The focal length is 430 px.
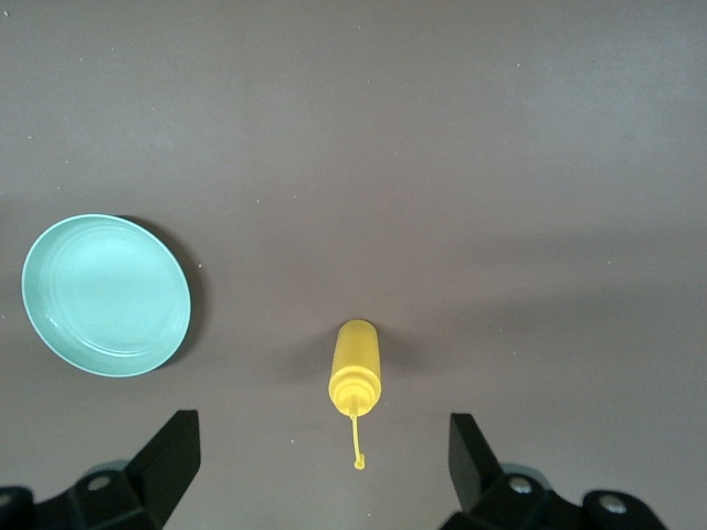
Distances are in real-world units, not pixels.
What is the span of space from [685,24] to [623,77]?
74mm

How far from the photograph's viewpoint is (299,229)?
0.495m

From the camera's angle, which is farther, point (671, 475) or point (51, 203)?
point (671, 475)

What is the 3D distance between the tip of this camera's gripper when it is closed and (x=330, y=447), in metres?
0.435

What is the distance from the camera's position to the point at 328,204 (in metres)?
0.488

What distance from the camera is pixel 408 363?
1.734 feet

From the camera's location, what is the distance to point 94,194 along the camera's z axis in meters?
0.494

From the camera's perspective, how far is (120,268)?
507 millimetres

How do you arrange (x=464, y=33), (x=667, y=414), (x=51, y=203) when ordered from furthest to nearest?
(x=667, y=414) > (x=51, y=203) > (x=464, y=33)

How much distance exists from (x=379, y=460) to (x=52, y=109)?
0.576 m

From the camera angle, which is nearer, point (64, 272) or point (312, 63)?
point (312, 63)

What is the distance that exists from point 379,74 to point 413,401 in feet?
1.274

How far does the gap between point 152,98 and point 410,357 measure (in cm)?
41.9

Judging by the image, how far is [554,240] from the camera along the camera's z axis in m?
0.489

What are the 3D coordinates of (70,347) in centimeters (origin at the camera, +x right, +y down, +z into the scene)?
(-35.2, 9.9, 52.1)

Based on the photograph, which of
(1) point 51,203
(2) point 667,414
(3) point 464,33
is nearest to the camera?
(3) point 464,33

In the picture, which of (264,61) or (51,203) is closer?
(264,61)

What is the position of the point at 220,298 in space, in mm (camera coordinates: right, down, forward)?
(-165, 39, 518)

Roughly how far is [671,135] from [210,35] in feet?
1.665

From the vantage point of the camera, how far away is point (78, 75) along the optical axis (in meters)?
0.464

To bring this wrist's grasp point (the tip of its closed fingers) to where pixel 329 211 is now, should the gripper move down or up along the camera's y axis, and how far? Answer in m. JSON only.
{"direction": "up", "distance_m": 0.123}

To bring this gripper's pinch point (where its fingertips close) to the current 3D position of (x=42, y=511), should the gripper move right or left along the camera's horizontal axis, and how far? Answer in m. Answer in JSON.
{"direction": "left", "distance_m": 0.064}

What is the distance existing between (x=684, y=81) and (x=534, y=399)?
393mm

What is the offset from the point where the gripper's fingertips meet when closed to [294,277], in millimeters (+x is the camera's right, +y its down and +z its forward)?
(-63, -47, 345)

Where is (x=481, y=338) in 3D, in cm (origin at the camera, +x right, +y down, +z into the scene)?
(15.1, 8.7, 51.7)

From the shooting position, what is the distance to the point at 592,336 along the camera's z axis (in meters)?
0.514

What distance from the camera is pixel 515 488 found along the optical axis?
102mm
